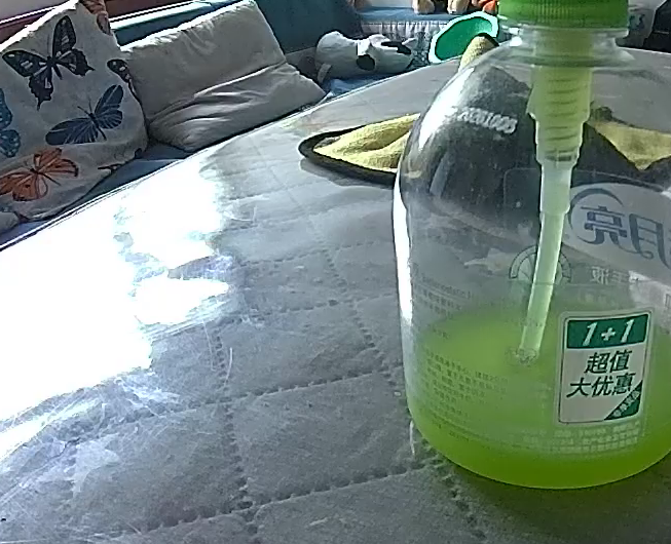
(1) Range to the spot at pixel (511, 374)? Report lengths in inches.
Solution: 6.8 in.
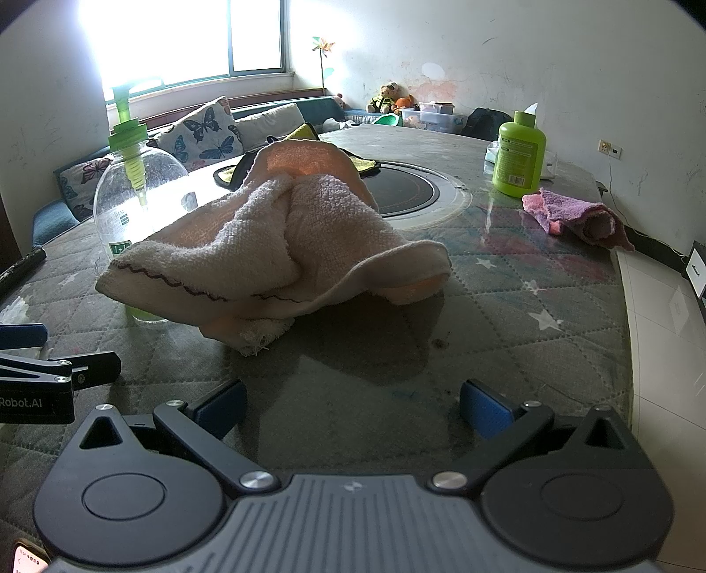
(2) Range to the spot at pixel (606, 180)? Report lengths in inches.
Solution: 65.6 in.
